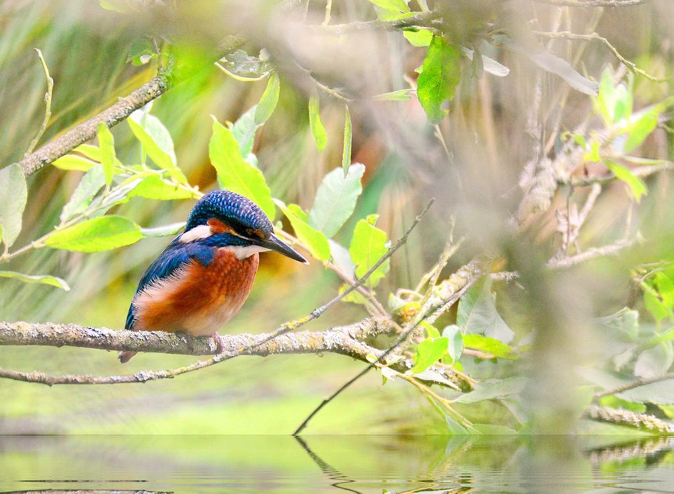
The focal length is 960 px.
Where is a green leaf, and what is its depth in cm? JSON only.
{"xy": [95, 235], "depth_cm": 54.7}
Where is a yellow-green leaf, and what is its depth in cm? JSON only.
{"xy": [237, 170], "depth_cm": 58.5}
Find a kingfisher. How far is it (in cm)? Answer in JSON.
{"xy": [205, 269], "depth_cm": 58.1}
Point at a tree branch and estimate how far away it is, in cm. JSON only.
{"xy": [111, 114], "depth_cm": 55.1}
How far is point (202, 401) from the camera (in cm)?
72.9
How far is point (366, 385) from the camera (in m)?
0.750
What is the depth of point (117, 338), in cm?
47.2
